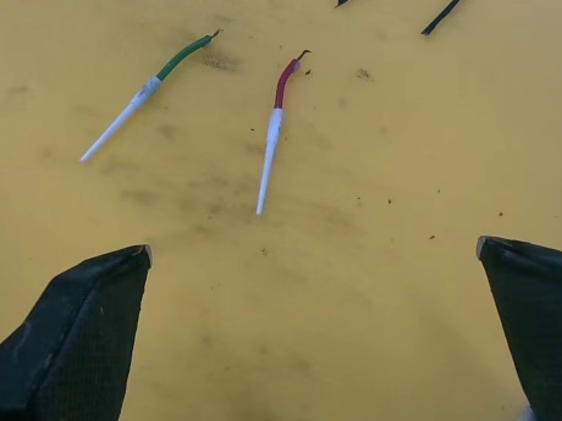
Between the spot at (313,333) and the spot at (218,95), the one that lies farther from the camera is the spot at (218,95).
Between the spot at (204,103) and the spot at (194,408), the one that lies farther from the camera is the spot at (204,103).
The spot at (122,61) appears at a camera distance of 199 millimeters.
The z-distance from the camera to the spot at (334,219) is 185 millimeters.
The spot at (194,408) and the spot at (204,103) are 117 millimeters apart.
